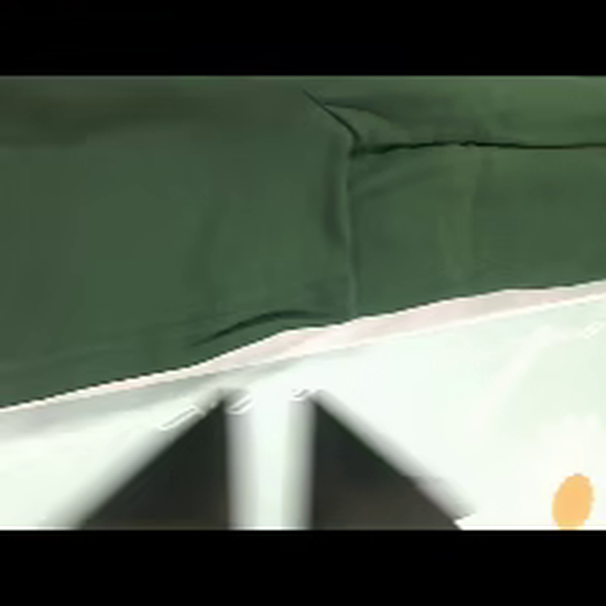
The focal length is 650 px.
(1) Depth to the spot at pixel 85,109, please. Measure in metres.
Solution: about 0.276 metres
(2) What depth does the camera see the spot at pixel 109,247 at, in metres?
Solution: about 0.281 metres
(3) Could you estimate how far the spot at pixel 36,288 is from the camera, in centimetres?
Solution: about 27.1 centimetres
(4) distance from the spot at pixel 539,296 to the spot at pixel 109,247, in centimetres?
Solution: about 26.6 centimetres
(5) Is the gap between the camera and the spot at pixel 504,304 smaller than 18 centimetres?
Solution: no
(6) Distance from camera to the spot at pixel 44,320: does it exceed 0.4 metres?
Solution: no
